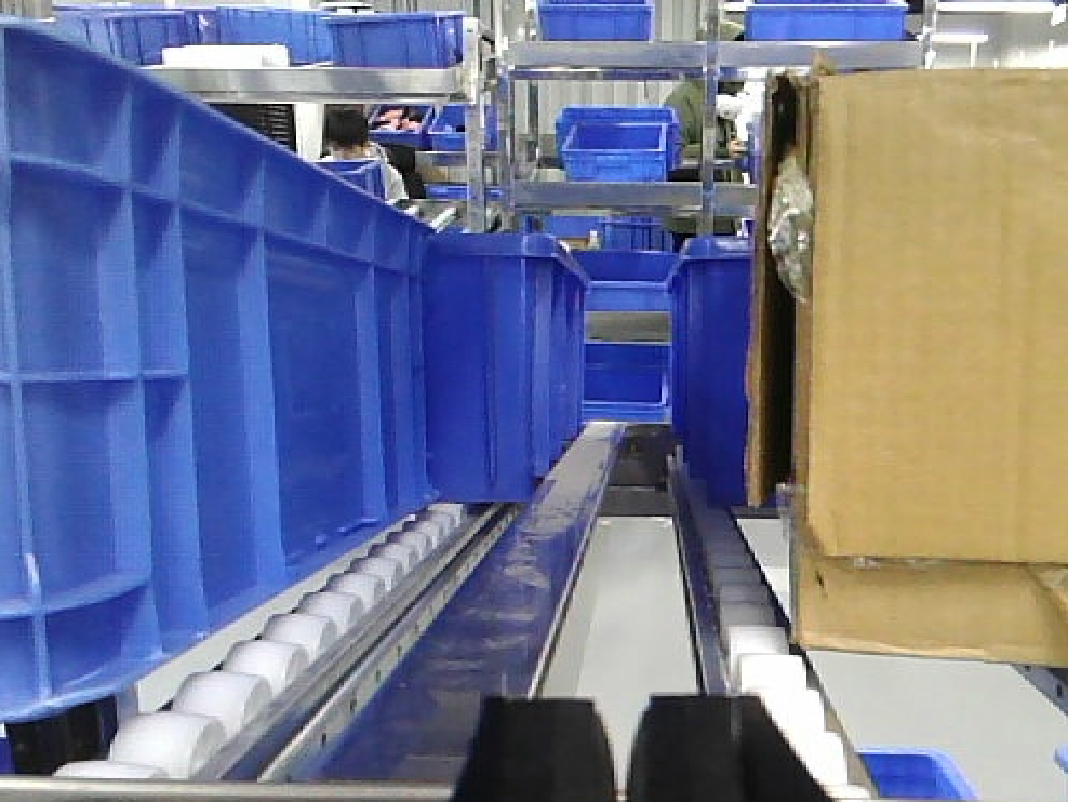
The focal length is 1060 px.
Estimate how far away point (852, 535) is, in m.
0.350
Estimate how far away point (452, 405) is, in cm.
67.4
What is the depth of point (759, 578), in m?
0.491
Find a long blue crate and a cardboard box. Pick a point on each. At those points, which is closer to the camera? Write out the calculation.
Long blue crate: at (148, 368), depth ≈ 29.8 cm
Cardboard box: at (1043, 349), depth ≈ 33.9 cm
Compare the depths: 29.8 < 33.9
Closer to the camera: long blue crate
